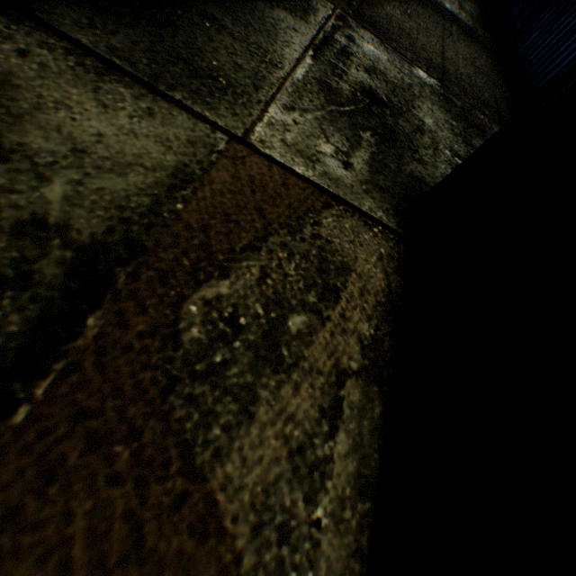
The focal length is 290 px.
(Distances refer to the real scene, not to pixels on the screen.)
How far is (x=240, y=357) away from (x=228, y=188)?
1295 millimetres

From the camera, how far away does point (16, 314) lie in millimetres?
1382

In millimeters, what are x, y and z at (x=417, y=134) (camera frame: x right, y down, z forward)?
(1739, -2066, 3877)

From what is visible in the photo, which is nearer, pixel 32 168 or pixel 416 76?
pixel 32 168

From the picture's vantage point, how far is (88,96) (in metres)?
2.07

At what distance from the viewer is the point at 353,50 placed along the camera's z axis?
422cm

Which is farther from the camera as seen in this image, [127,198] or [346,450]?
[127,198]

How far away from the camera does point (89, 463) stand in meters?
1.26

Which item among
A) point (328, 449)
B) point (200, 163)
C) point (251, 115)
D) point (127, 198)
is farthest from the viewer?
point (251, 115)

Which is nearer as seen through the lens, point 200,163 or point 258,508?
point 258,508

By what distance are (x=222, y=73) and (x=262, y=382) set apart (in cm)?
290

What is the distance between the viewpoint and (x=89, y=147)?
1906 millimetres

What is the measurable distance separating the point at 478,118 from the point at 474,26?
583cm

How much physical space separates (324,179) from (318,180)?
0.08m

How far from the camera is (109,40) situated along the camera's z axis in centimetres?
239

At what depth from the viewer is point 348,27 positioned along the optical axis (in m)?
4.54

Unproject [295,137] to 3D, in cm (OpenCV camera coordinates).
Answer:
(7, -147, 282)

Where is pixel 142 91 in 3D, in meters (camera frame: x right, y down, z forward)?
(-1.16, -1.57, 2.29)

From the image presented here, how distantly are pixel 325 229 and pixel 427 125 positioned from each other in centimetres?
302

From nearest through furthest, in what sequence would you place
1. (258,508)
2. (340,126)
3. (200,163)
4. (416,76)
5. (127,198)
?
(258,508) < (127,198) < (200,163) < (340,126) < (416,76)

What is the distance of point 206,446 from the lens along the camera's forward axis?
1454mm

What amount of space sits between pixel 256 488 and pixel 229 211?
1742mm

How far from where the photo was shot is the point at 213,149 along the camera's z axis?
2.33m
